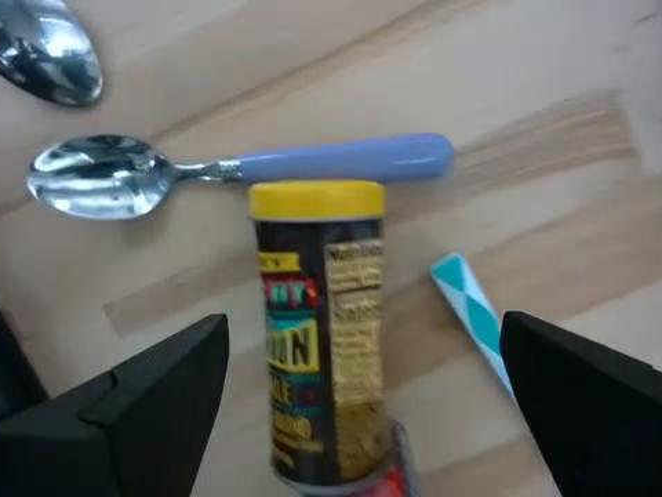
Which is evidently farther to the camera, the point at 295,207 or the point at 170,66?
the point at 170,66

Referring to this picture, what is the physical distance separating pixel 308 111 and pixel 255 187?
5.1 centimetres

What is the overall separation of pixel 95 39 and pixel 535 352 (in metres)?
0.199

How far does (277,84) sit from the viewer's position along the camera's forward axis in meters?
0.184

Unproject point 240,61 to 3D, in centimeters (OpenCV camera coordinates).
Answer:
(-3.7, -7.6, 18.3)

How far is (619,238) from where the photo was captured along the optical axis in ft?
0.624

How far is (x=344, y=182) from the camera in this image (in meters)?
0.146

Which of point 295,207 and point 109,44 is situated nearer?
point 295,207

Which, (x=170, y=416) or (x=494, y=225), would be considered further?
(x=494, y=225)

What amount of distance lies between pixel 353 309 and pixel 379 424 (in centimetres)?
4.6

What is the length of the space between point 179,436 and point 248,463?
155 millimetres

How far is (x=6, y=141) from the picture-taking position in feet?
0.632

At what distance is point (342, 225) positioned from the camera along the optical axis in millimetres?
147

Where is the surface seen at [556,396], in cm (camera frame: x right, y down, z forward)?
(4.3, 2.8, 8.4)

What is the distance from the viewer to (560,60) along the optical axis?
0.179 metres

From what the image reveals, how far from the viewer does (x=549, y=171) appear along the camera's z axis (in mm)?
187

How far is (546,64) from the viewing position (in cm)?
17.9
